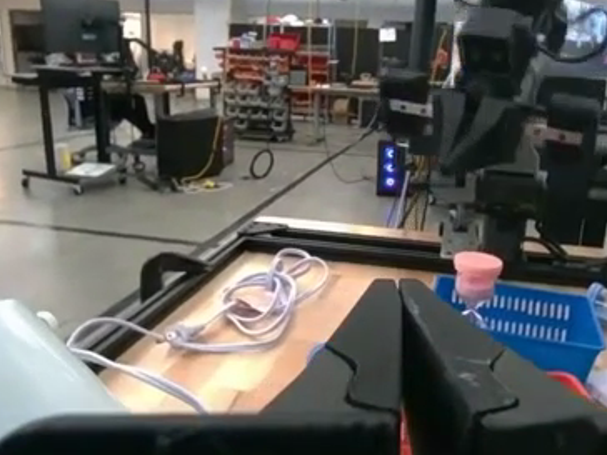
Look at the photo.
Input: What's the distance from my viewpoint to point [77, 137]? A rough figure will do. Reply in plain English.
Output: It's about 4.8 metres away.
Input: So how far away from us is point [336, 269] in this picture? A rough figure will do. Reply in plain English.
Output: Looks like 0.7 metres.
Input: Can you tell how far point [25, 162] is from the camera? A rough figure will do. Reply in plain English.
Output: 4.9 metres, roughly.
